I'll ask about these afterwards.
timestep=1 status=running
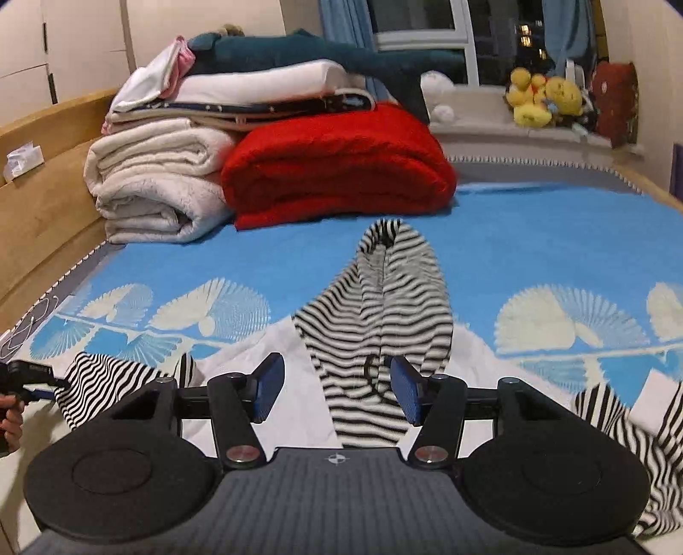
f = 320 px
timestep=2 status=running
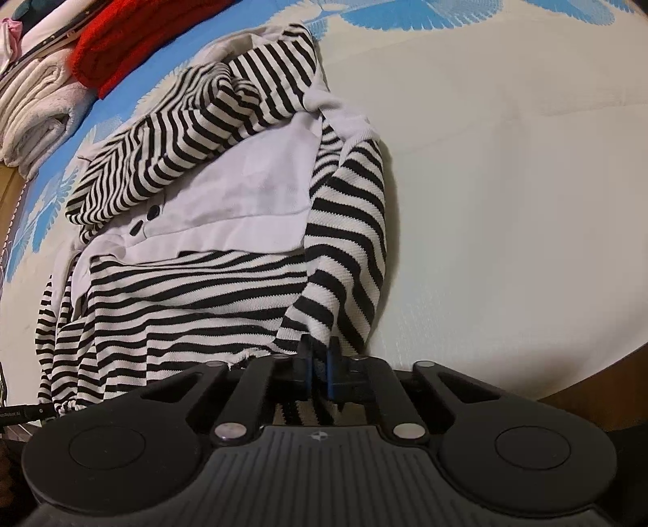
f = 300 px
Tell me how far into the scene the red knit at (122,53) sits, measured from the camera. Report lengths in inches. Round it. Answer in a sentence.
The camera is separated from the red knit at (122,53) by 22 inches.
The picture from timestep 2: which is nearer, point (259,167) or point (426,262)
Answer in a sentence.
Of point (426,262) and point (259,167), the one nearer the lens is point (426,262).
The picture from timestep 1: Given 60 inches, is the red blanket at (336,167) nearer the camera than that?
Yes
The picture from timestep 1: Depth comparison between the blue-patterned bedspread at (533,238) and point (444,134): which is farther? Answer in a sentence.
Comparing the blue-patterned bedspread at (533,238) with point (444,134), the object at greater depth is point (444,134).
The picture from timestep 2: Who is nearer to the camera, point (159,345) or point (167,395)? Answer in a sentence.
Between point (159,345) and point (167,395), the one that comes first in depth is point (167,395).
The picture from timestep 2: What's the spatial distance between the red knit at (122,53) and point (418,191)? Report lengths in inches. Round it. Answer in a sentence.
The straight-line distance between the red knit at (122,53) and point (418,191) is 37 inches.
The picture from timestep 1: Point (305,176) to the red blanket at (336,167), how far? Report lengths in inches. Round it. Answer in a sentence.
In the real scene, point (305,176) and the red blanket at (336,167) are separated by 3 inches, point to point.
